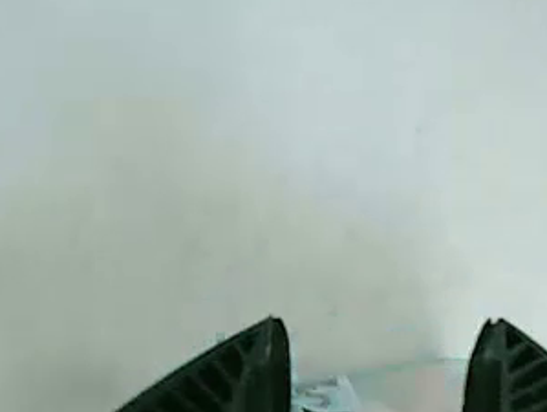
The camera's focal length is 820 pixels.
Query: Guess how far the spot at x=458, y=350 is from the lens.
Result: Approximately 0.383 metres
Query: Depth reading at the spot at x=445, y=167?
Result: Approximately 0.426 metres
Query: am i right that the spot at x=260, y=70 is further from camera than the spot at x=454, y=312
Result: Yep
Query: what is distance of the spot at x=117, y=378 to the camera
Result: Approximately 0.376 metres
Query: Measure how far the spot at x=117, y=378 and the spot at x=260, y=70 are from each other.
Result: Approximately 0.180 metres
